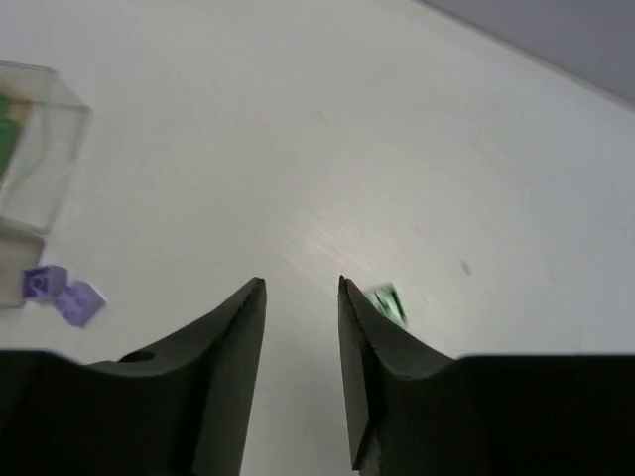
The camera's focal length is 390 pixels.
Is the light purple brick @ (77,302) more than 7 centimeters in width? nope
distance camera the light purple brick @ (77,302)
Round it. 38 centimeters
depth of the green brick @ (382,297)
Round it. 36 centimeters
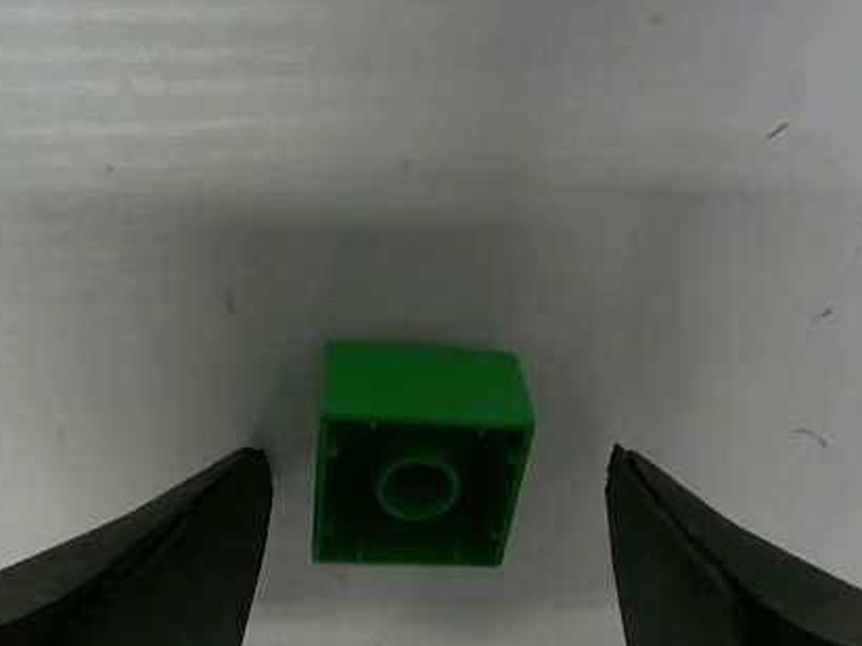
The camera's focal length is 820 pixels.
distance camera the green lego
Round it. 13 centimeters
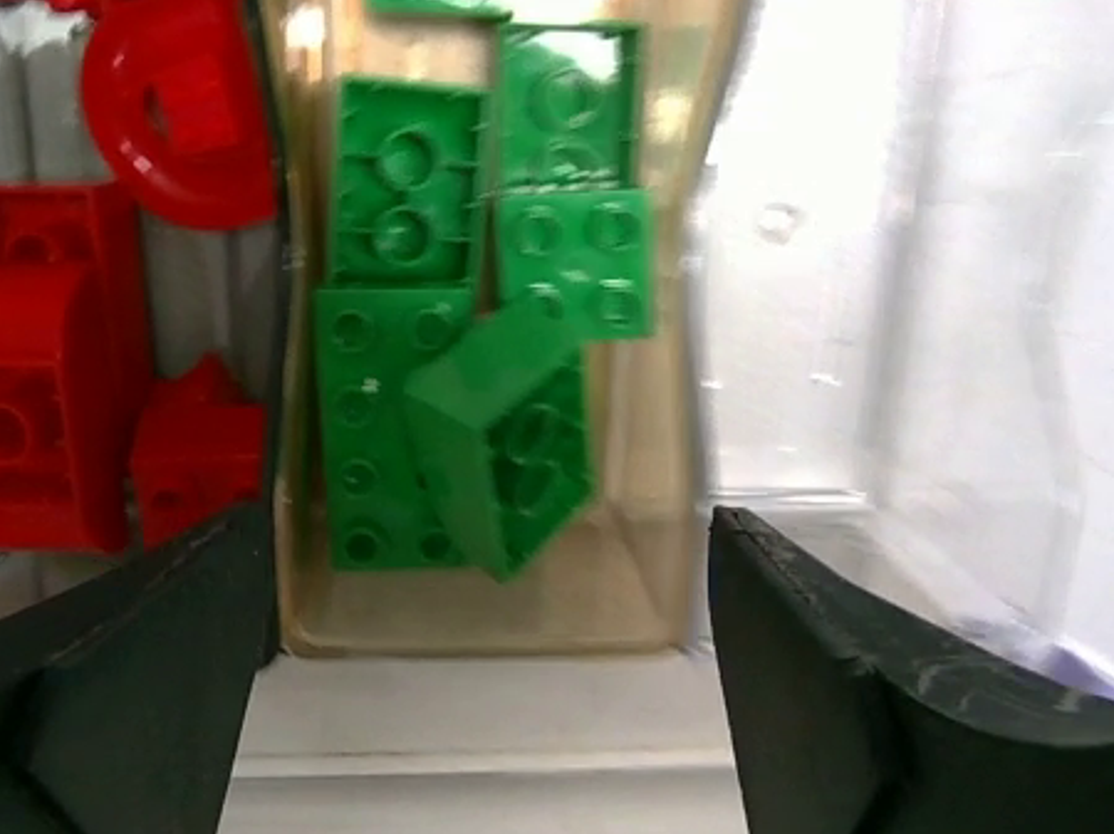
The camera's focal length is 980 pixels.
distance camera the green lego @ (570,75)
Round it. 21 centimeters
